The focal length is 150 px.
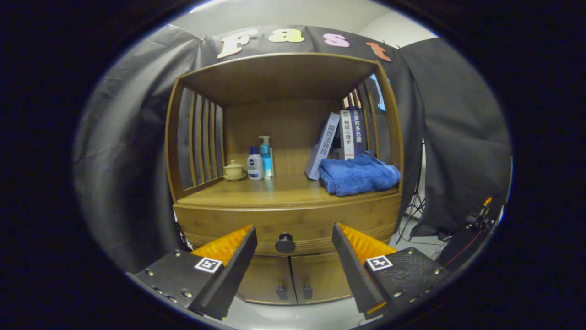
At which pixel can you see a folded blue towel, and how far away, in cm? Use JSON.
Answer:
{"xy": [358, 176], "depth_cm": 27.7}

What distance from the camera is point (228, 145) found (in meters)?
0.60

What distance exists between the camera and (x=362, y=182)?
0.27 metres

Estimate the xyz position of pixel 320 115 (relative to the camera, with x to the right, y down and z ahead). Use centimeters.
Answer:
(10.6, -27.6, 60.5)

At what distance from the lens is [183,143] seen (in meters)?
0.58

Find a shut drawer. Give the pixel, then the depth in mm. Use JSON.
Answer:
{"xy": [229, 225], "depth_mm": 264}

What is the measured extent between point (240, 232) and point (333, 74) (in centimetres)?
48.4

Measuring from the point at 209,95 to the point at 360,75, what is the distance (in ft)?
1.66

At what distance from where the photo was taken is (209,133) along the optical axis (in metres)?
0.45

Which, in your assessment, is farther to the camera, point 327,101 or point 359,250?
point 327,101

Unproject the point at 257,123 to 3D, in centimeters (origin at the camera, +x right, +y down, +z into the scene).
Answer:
(-16.6, -23.3, 59.6)

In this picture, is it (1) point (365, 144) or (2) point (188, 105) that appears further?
(2) point (188, 105)

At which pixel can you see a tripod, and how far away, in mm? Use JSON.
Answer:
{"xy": [414, 206], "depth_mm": 962}

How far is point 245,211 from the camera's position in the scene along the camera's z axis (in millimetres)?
262

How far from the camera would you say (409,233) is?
2.961 ft

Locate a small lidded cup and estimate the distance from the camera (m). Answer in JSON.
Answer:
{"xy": [234, 170], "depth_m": 0.514}

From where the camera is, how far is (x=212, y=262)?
6.5 cm

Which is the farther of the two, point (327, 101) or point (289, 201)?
point (327, 101)

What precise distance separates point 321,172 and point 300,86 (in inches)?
13.83

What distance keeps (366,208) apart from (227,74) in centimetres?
50.7

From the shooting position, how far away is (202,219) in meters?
0.26
